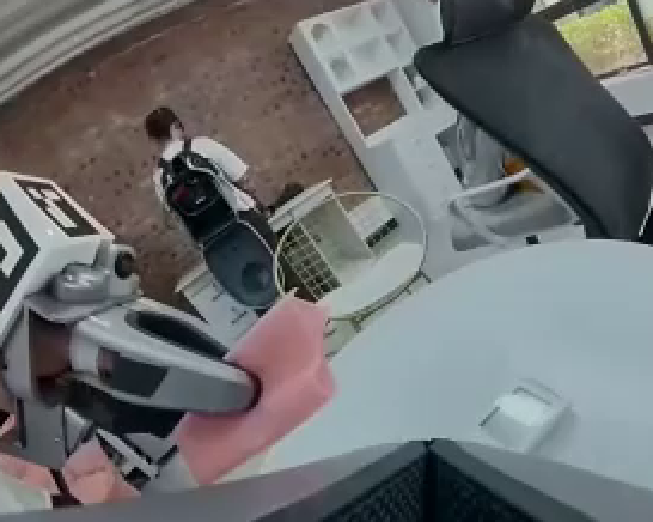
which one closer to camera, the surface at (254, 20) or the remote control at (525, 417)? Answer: The remote control at (525, 417).
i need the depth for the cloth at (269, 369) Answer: 20.6 centimeters.
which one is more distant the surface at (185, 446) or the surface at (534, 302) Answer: The surface at (534, 302).
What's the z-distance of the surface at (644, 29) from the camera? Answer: 172.9 centimeters.
